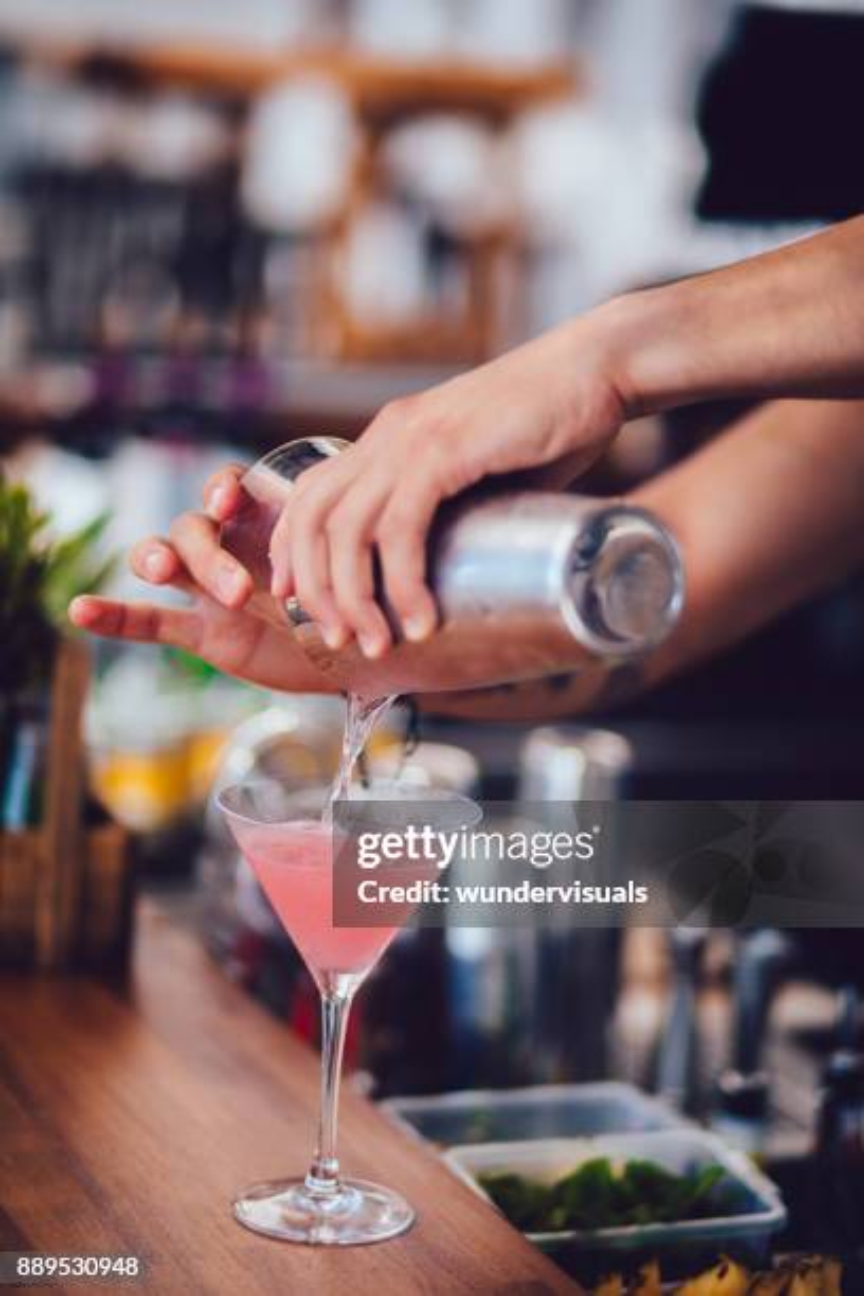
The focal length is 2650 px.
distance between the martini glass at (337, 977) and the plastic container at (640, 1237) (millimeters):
162
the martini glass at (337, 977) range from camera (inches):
42.3
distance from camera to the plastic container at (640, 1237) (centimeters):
107.7
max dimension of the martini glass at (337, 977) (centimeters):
18.1
